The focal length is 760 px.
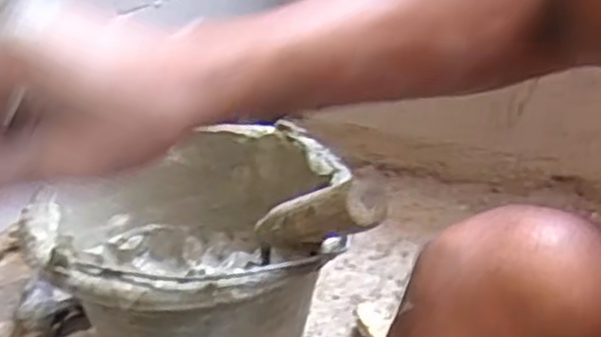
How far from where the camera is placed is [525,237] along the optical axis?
1.170ft

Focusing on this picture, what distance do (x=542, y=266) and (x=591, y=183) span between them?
518mm

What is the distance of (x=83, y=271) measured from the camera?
0.50m

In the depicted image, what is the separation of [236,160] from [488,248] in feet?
1.19

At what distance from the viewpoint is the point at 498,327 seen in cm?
34.9

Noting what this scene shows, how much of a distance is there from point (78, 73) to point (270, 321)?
300 millimetres

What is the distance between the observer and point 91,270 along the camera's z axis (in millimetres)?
503

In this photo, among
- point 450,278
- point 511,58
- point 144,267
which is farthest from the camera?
point 144,267

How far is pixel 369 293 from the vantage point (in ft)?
2.47

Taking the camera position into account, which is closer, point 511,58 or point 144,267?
point 511,58

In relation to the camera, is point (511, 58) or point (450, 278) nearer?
point (450, 278)

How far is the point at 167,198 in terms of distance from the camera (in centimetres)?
71.3

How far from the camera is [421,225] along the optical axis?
83.8cm

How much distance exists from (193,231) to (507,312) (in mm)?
417

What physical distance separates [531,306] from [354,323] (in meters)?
0.37

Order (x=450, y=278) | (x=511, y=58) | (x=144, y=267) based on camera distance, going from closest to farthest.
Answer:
1. (x=450, y=278)
2. (x=511, y=58)
3. (x=144, y=267)

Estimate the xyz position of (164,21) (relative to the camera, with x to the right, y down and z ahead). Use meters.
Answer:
(-0.188, -0.204, 1.032)

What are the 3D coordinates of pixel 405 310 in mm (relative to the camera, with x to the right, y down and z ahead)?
(53, 71, 388)

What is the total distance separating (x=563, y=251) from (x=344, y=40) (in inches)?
5.81

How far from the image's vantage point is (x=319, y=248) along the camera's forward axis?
51.5cm

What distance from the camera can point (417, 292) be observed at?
1.260 feet

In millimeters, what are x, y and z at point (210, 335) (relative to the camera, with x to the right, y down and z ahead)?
(-63, 116, 536)
